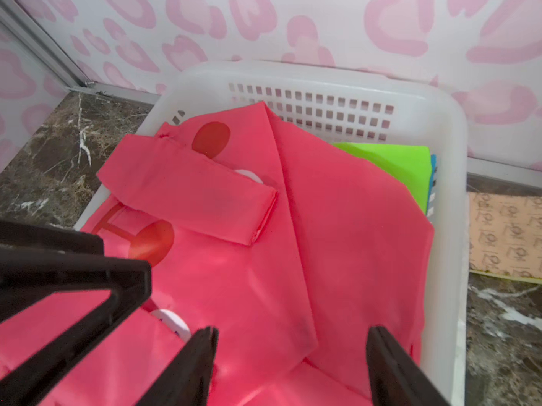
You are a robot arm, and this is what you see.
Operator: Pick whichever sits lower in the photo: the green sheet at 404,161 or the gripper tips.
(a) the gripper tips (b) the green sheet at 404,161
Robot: (a) the gripper tips
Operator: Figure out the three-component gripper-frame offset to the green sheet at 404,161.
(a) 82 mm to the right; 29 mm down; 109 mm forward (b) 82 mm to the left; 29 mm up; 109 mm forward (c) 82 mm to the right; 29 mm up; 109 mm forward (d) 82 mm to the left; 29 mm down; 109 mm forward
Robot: (c) 82 mm to the right; 29 mm up; 109 mm forward
